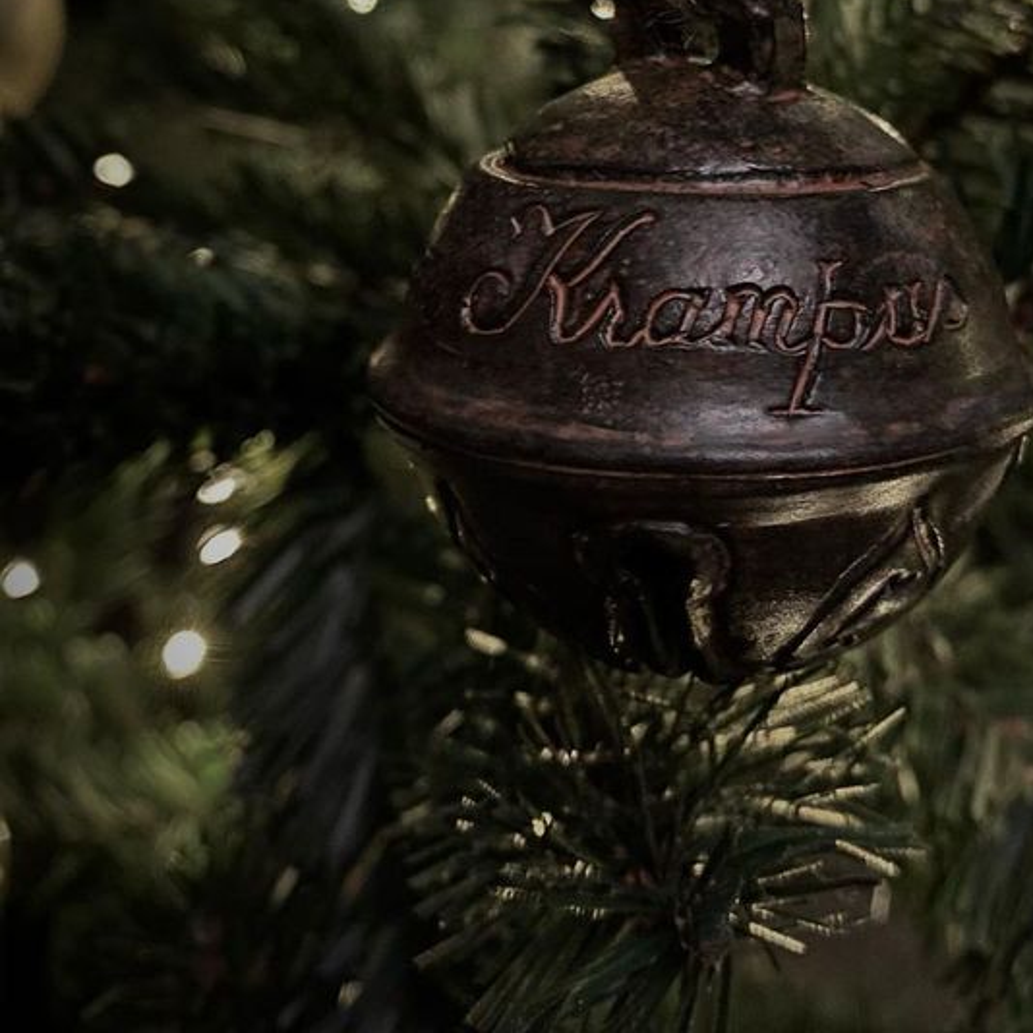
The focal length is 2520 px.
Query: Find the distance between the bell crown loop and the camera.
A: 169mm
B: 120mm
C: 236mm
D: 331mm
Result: C
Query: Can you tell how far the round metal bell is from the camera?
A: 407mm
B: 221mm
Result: B
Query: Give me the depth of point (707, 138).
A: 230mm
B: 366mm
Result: A
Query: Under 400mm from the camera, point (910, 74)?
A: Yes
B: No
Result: A
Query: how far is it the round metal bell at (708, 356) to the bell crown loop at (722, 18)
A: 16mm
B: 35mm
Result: B
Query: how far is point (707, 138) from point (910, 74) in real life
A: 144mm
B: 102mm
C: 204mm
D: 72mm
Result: D
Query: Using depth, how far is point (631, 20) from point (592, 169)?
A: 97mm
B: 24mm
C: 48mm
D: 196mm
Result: B
